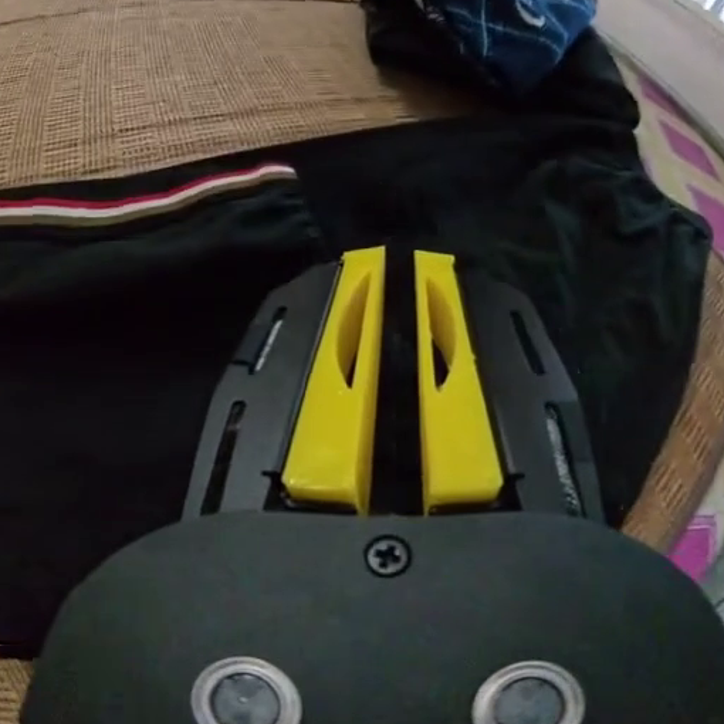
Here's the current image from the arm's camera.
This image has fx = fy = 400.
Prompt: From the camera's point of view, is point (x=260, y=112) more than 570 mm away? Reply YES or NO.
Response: NO

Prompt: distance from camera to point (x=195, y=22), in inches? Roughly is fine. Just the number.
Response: 13

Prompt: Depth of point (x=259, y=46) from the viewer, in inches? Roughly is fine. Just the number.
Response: 13

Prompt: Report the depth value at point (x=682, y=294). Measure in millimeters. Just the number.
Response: 283

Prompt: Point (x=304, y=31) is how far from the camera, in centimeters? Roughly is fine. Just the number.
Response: 37

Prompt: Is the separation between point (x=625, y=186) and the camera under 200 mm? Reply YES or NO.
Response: NO

